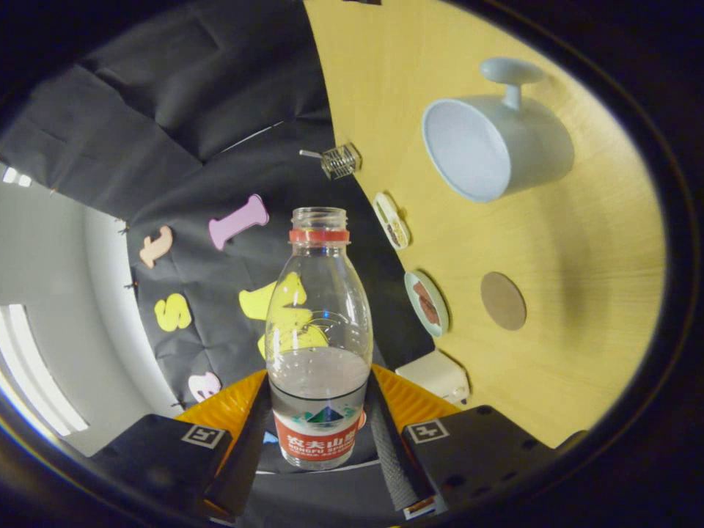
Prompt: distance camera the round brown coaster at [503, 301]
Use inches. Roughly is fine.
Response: It's roughly 11 in from the lens.

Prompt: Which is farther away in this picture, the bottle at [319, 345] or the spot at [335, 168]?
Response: The farther one is the spot at [335, 168].

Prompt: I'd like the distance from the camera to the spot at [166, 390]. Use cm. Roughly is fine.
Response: It's 92 cm away.

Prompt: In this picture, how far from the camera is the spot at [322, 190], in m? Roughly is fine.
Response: The camera is 0.87 m from the spot at [322, 190].

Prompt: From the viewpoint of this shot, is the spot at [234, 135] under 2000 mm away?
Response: yes

